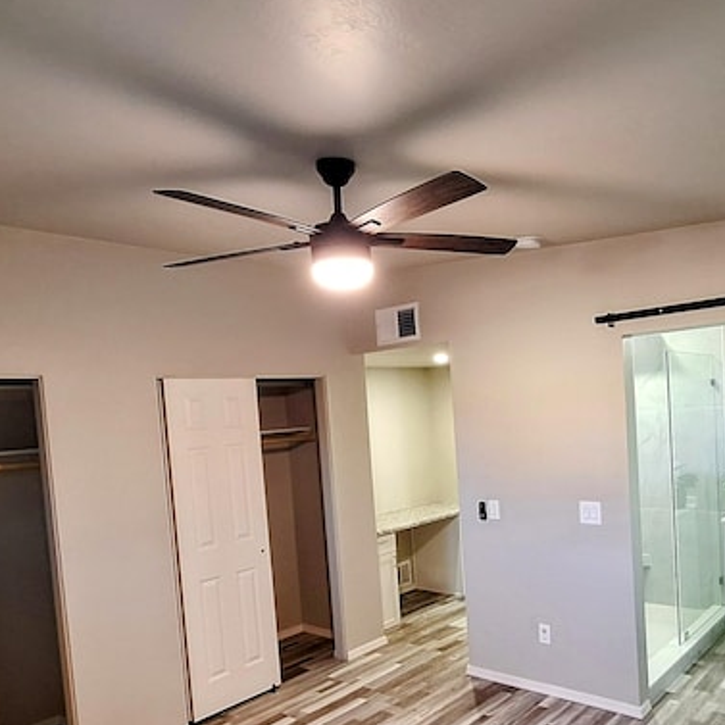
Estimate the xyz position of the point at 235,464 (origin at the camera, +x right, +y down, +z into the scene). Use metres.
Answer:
(-0.78, 0.67, 4.24)

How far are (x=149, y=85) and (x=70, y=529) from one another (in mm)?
2388

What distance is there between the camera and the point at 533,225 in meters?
3.29

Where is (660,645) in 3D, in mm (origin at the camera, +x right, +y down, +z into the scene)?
(1956, 1854, 3861)

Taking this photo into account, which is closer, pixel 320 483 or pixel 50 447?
pixel 50 447

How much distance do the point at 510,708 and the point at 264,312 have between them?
2916 mm

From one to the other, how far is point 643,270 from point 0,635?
13.9 ft

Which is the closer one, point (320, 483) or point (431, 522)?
point (320, 483)

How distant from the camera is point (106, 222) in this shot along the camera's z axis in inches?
131

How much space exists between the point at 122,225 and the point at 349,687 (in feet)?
9.94

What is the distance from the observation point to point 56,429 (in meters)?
3.51

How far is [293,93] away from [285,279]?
8.59 feet

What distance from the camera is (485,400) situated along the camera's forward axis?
4095 mm

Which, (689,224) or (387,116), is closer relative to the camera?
(387,116)

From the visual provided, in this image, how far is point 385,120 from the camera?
83.2 inches

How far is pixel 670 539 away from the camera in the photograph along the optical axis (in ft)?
13.4

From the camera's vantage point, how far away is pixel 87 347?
3.67m

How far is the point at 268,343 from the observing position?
14.5 ft

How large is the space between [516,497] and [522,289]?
127 centimetres

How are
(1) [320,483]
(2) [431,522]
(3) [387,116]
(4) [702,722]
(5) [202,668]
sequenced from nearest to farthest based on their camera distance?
1. (3) [387,116]
2. (4) [702,722]
3. (5) [202,668]
4. (1) [320,483]
5. (2) [431,522]

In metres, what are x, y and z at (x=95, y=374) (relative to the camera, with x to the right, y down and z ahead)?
(-1.37, 0.09, 3.67)

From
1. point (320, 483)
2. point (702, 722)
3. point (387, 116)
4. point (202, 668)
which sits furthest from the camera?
point (320, 483)

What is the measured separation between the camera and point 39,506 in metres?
4.27
